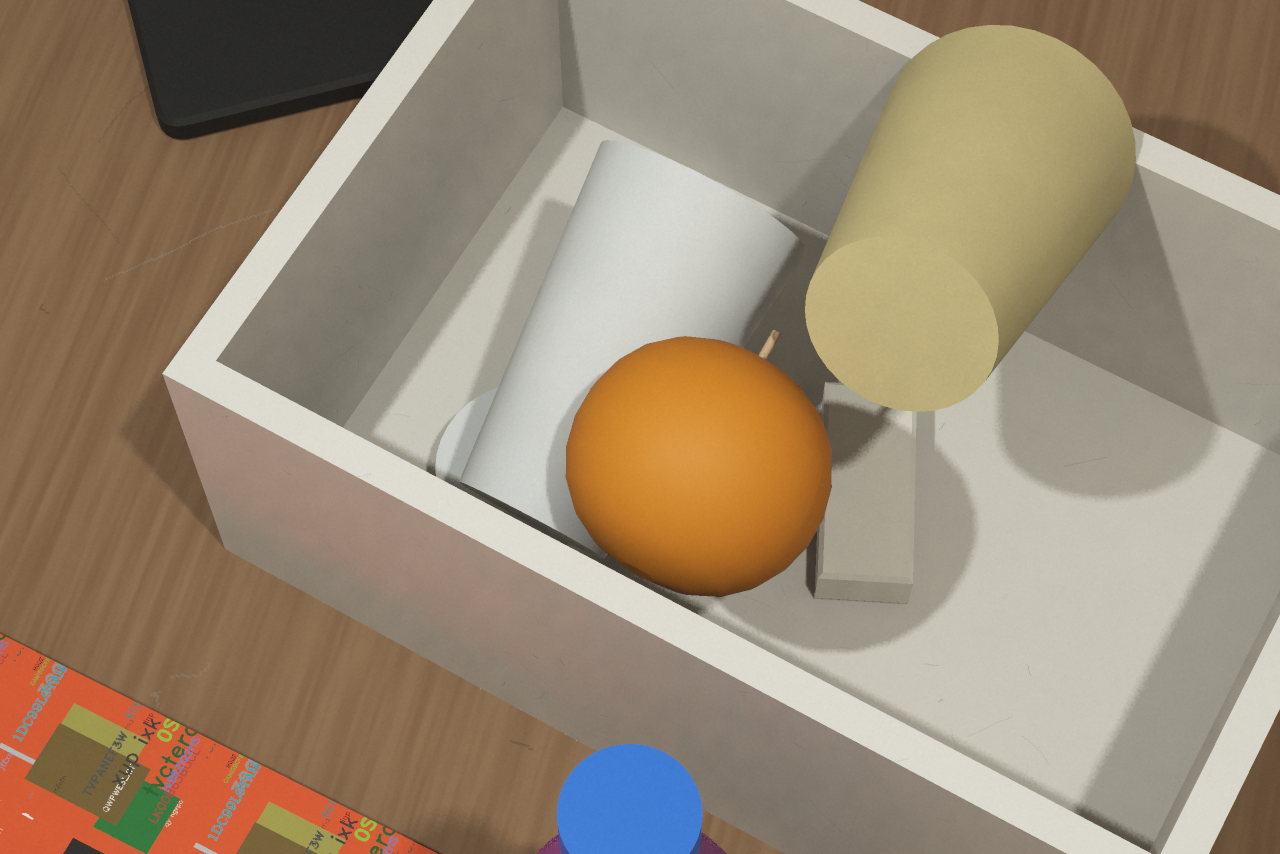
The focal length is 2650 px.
[request] Compute the depth of the block at 867,500 in camera coordinates. [cm] Round it.
[reply] 81
[request] How much more depth does pixel 773,199 have than pixel 884,402, in cm? Round it.
[reply] 18
[request] Which of pixel 522,583 and pixel 100,215 is the camera farther from?
[reply] pixel 100,215
[request] So how far away from us is the cup at 967,213 in this picture, in cm? Round it.
[reply] 67
[request] Give the depth of pixel 1063,350 relative to the camera. [cm] Round it.
[reply] 85
